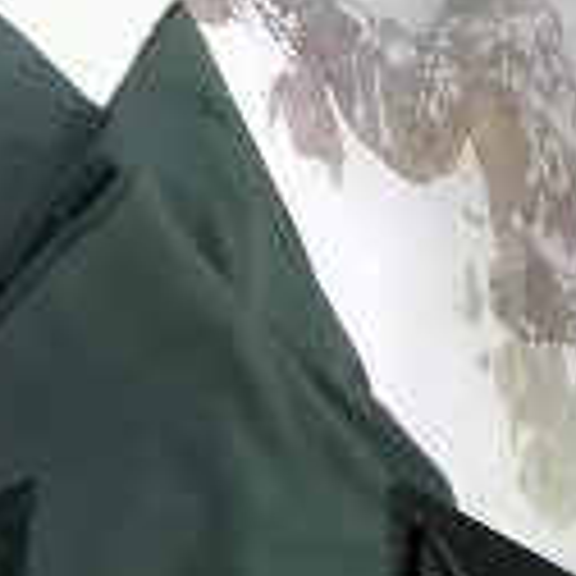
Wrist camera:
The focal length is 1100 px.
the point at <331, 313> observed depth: 456 millimetres
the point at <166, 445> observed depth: 384 millimetres
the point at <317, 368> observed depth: 451 millimetres
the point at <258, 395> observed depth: 416 millimetres
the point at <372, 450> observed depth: 478 millimetres
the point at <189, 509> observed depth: 394 millimetres
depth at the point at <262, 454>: 421 millimetres
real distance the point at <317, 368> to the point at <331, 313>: 24 millimetres
